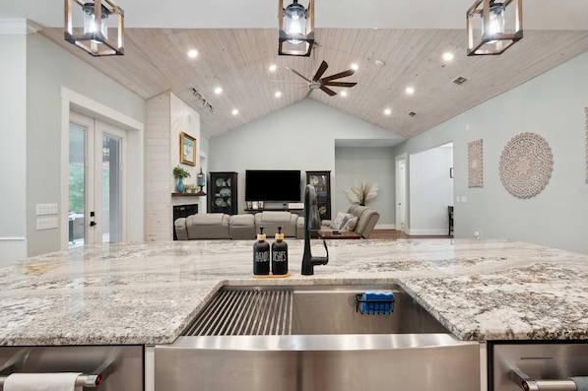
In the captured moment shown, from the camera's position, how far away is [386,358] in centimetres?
73

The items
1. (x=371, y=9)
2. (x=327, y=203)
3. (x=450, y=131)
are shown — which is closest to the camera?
(x=371, y=9)

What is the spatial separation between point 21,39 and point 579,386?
3.85 meters

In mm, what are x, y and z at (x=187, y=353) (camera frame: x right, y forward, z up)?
(-244, 716, -362)

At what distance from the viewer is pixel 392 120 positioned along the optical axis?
24.0 feet

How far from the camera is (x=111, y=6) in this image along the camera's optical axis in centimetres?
142

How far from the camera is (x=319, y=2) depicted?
2.24 metres

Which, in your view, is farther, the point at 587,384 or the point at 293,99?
the point at 293,99

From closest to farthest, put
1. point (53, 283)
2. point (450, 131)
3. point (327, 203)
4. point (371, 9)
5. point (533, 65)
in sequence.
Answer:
point (53, 283) → point (371, 9) → point (533, 65) → point (450, 131) → point (327, 203)

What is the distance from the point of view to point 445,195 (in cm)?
822

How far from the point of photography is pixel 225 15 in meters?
2.37

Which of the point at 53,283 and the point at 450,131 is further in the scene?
the point at 450,131

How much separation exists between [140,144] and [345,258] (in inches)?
167

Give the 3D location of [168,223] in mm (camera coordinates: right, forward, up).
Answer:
(-1982, 4925, -437)

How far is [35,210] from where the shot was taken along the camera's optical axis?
2697 millimetres

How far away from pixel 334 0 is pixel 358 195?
703 centimetres

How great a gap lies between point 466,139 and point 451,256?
15.8ft

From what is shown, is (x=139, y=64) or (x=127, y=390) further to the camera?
(x=139, y=64)

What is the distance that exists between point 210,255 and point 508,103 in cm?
479

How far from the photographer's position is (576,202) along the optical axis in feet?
10.9

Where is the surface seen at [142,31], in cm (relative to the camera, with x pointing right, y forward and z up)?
(-165, 336, 180)

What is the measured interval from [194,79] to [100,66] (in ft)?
4.95

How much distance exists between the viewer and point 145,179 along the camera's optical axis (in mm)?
4817
